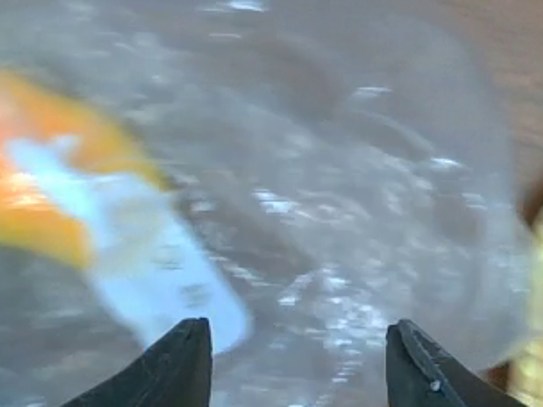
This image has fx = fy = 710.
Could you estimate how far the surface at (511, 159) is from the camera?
I'd say 29.4 centimeters.
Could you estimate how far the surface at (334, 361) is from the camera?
I'd say 30.2 centimeters.
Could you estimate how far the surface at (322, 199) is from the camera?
I'd say 29.6 centimeters.
